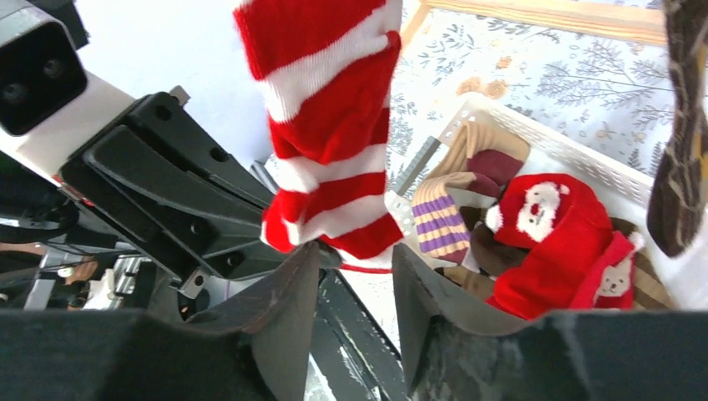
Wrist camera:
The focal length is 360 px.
Prompt: I need to know which is nearer the camera, the red Santa sock seen at x=559, y=234 or the point at x=362, y=139.
Response: The point at x=362, y=139

Prompt: How far apart, point to point, are the red Santa sock seen at x=559, y=234 and the purple-striped sock seen at x=438, y=221? [cm] Round it.
Response: 12 cm

Prompt: Estimate the real-world distance between the point at x=370, y=97 and the point at x=439, y=216. [cm] Round it.
Response: 30 cm

